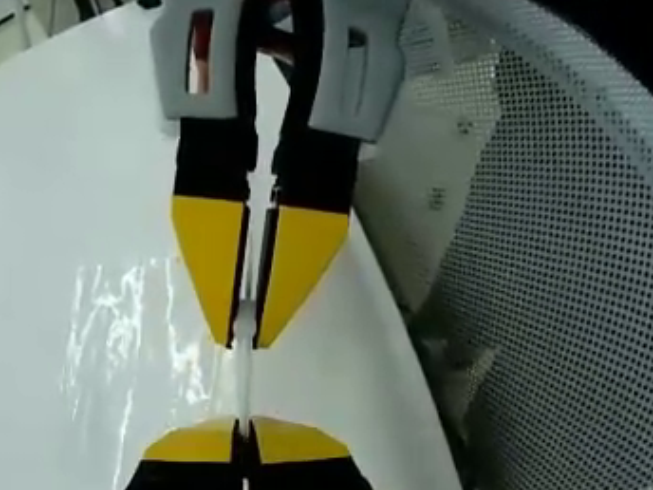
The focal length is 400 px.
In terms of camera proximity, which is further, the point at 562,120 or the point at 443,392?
the point at 443,392

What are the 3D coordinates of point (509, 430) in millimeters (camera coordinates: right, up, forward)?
(117, -109, 207)

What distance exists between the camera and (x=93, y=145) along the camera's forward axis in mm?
360

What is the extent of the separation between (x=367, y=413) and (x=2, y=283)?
32.1cm

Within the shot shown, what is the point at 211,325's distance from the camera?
0.405 ft

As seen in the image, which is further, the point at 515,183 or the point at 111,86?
the point at 111,86

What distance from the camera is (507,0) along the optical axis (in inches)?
7.22

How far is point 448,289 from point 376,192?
9.4 centimetres

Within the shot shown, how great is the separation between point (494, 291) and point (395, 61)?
0.162 m

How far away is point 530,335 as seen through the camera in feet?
0.673

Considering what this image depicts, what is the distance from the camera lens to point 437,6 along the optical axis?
0.226 metres

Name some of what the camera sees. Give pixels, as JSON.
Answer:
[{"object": "white mesh chair", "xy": [589, 268]}, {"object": "clear plastic zip bag", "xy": [130, 325]}]

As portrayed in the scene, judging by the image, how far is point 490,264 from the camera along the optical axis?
0.760ft

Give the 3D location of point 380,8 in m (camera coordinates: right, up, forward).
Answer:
(0.021, 0.073, 0.111)

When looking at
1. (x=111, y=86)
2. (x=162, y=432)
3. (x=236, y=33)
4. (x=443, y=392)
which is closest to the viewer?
(x=236, y=33)

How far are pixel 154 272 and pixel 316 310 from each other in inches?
4.80

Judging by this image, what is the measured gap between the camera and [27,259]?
0.940 feet

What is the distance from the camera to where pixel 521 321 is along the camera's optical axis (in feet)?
0.693
